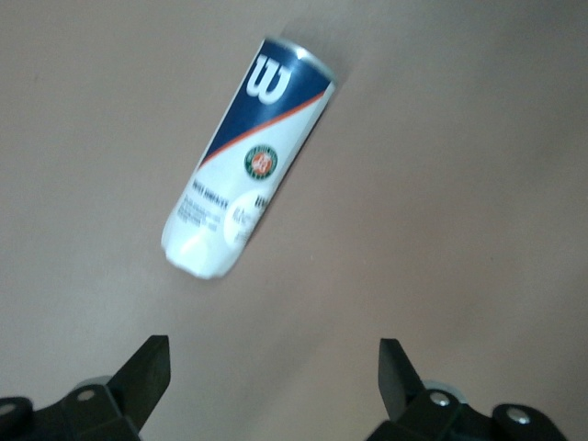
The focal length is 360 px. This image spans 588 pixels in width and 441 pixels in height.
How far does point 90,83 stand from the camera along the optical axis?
1.107ft

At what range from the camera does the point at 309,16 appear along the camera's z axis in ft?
1.108

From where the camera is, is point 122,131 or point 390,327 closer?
point 122,131

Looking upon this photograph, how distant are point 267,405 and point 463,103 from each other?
1.345 feet

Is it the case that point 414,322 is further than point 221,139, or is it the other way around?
point 414,322

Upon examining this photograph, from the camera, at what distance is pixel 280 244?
388mm

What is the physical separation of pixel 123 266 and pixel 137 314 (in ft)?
0.188

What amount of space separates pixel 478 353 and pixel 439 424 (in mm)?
404

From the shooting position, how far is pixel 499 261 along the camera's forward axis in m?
0.409

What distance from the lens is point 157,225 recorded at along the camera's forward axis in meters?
0.374

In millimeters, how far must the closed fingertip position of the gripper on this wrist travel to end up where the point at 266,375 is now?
286

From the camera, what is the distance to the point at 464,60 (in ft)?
1.167

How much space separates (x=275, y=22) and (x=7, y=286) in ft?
1.278

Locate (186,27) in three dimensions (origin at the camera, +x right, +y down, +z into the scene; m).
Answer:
(-0.103, -0.186, 0.333)

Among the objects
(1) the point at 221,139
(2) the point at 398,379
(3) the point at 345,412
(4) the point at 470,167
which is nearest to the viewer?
(2) the point at 398,379

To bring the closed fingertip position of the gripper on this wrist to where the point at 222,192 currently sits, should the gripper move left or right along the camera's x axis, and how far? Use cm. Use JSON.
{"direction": "left", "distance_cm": 5.2}

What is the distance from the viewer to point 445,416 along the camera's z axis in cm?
9.7

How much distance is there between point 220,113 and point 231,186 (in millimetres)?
97

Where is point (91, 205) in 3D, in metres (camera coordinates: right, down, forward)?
(-0.212, -0.020, 0.364)

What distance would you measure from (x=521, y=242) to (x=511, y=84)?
0.173 meters

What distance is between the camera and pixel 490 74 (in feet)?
1.183

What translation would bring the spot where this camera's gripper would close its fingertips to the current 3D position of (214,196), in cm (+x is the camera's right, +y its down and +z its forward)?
(-5.9, -8.6, 13.6)

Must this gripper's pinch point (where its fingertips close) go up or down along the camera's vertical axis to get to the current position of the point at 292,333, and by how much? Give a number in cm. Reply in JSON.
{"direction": "down", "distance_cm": 6.5}

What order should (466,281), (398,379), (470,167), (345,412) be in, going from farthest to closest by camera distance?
(345,412) → (466,281) → (470,167) → (398,379)

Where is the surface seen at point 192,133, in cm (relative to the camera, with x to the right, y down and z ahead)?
(-10.4, -9.1, 35.5)

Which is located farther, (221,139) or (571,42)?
(571,42)

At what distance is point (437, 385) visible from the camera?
1.397 ft
